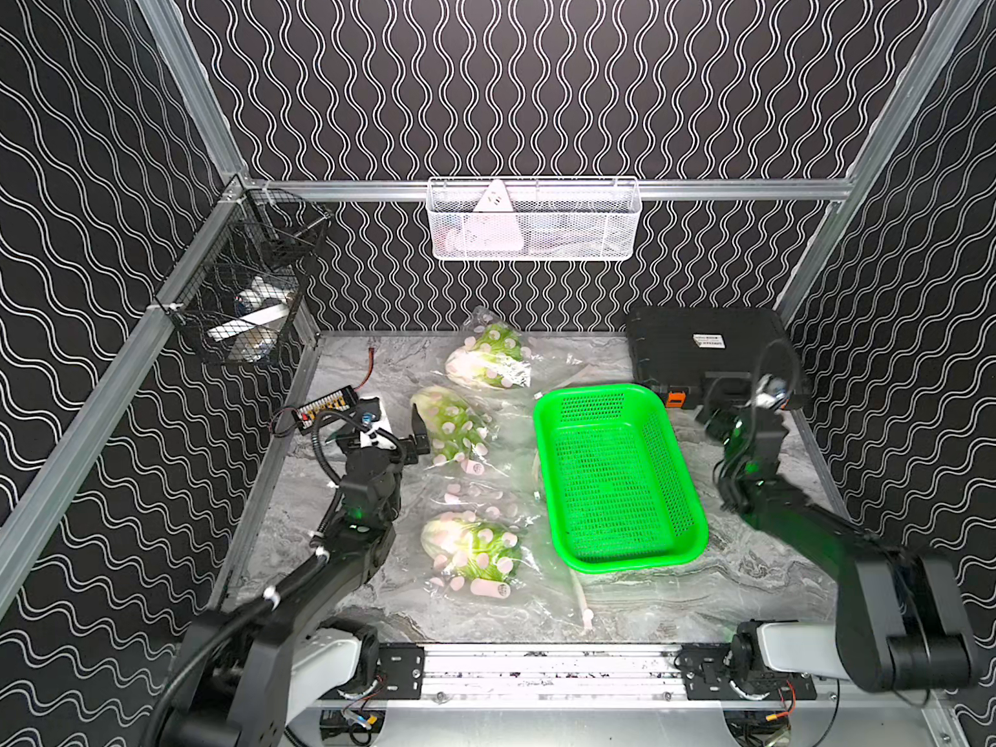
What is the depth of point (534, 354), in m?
1.086
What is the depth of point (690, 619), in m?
0.816
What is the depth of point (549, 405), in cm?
100.7
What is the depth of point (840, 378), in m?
0.996
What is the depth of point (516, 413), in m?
1.062
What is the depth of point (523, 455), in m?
1.018
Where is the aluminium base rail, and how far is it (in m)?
(641, 670), 0.768 m
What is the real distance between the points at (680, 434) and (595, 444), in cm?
18.8
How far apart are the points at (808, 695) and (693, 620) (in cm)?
18.3
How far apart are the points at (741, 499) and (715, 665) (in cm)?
29.2
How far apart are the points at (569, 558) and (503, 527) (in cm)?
11.9
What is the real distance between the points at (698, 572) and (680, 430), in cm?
30.3
